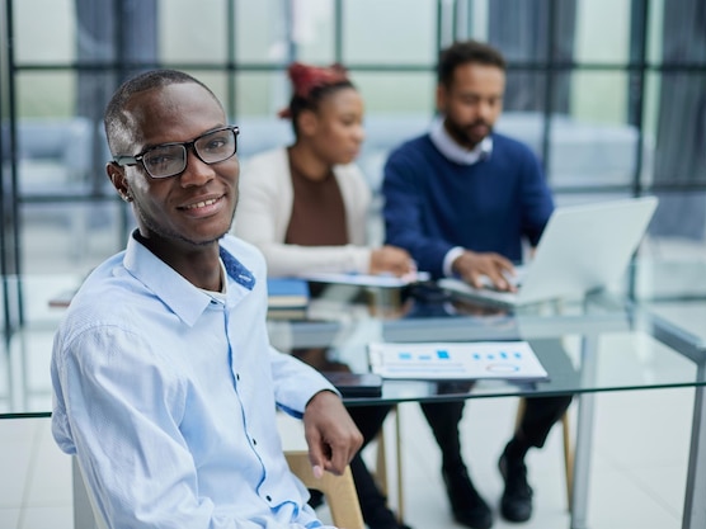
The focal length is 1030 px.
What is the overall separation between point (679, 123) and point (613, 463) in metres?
2.16

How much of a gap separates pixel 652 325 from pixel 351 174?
1065mm

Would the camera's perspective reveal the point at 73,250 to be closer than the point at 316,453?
No

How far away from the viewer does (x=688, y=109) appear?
4.71m

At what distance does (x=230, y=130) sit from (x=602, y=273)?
4.14ft

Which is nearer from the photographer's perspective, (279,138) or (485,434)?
(485,434)

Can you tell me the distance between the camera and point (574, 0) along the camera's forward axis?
4405mm

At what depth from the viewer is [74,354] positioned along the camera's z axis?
4.32ft

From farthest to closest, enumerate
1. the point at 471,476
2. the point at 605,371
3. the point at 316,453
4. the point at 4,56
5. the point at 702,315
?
the point at 4,56
the point at 471,476
the point at 702,315
the point at 605,371
the point at 316,453

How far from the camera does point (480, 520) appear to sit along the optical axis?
267cm

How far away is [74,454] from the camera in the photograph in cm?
171

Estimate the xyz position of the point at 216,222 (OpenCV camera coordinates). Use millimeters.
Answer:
(-198, -61, 1500)

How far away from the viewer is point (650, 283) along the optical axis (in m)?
2.72

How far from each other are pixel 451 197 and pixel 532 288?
2.21ft

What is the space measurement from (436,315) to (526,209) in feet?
2.70

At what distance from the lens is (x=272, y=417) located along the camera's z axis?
165cm

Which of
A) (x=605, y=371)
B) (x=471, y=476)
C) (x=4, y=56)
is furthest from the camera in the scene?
(x=4, y=56)

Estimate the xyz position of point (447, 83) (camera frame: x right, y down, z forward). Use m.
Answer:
(0.27, -0.52, 2.94)

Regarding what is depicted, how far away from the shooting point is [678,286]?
2703 mm

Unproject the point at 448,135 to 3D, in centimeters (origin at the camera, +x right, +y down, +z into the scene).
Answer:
(27, -37, 294)

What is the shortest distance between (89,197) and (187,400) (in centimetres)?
290

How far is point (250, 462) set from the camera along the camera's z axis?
151 cm

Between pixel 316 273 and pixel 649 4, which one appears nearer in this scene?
pixel 316 273
